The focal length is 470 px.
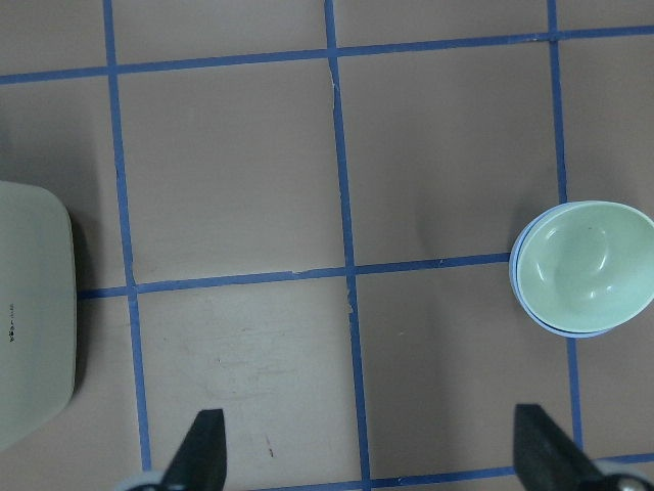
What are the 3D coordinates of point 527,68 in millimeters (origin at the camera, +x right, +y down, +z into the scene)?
(213, -193, 510)

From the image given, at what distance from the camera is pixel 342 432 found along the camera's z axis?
1.694 feet

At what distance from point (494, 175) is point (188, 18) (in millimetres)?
367

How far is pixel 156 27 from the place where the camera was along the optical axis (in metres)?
0.502

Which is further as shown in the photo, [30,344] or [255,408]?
[255,408]

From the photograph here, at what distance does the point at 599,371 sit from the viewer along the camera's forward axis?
1.714ft

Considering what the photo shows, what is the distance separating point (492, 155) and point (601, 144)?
0.121m

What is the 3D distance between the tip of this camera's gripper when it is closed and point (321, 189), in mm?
370

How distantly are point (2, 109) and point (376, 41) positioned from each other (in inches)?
15.94

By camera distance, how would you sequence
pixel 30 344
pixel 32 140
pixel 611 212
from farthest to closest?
pixel 32 140 → pixel 611 212 → pixel 30 344

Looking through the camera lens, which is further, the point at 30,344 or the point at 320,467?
the point at 320,467

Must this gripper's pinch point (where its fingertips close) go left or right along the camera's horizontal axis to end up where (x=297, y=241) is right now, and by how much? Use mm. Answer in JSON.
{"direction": "left", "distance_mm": 47}

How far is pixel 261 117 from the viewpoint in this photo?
1.661 ft

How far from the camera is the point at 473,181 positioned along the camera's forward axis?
0.513 metres

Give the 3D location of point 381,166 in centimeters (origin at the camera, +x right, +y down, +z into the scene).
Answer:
(5.6, -8.7, 51.0)

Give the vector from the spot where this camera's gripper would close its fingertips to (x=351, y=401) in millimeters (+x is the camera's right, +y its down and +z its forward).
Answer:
(11, 110, 355)

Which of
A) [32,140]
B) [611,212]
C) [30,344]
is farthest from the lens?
[32,140]

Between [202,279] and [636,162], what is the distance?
19.25 inches

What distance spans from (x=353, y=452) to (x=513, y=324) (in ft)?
0.735

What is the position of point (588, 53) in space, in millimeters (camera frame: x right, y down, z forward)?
(279, -209, 511)

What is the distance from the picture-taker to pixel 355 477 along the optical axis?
0.518m

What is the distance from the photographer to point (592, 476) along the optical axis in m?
0.109

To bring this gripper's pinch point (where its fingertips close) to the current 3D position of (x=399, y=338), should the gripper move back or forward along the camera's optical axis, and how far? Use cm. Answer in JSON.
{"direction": "forward", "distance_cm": 35.5}

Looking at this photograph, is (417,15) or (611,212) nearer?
(611,212)

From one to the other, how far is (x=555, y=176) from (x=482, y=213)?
3.50 inches

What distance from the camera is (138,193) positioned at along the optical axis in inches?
19.93

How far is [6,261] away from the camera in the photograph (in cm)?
39.3
